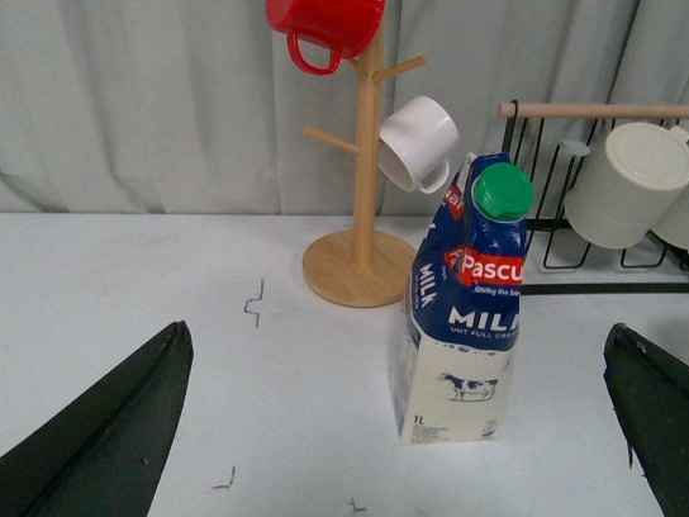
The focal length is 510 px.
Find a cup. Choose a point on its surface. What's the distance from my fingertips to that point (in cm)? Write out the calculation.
Where the fingertips would meet: pixel (387, 327), depth ≈ 10.2 cm
Cup: pixel (417, 136), depth ≈ 46.4 cm
Forward = object depth - fingertip depth = 46.4 - 10.2 = 36.2 cm
Right of the fingertips ≈ 5.9 cm
Down from the fingertips ≈ -9.9 cm
Distance = sqrt(forward^2 + right^2 + down^2) = sqrt(36.2^2 + 5.9^2 + (-9.9)^2) = 38.0 cm
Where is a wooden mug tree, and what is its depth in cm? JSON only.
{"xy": [359, 266], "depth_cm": 52.4}
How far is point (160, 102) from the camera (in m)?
0.52
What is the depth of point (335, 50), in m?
0.39
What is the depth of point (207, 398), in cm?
39.7
